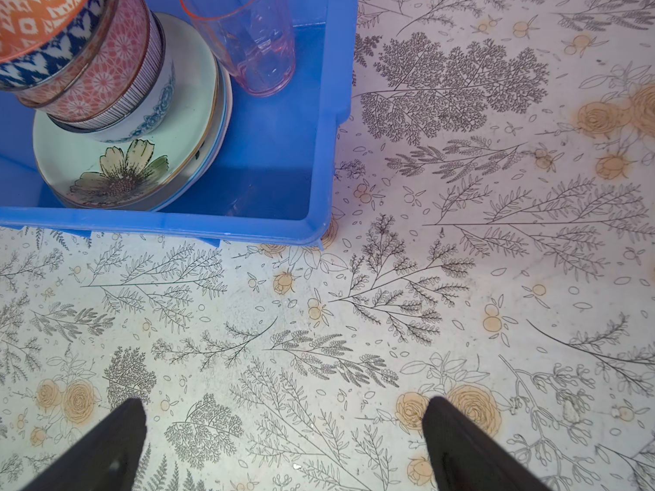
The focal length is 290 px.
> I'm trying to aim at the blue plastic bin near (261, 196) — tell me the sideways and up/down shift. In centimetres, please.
1.8 to the left / 0.4 up
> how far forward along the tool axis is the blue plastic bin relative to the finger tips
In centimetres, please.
21.2
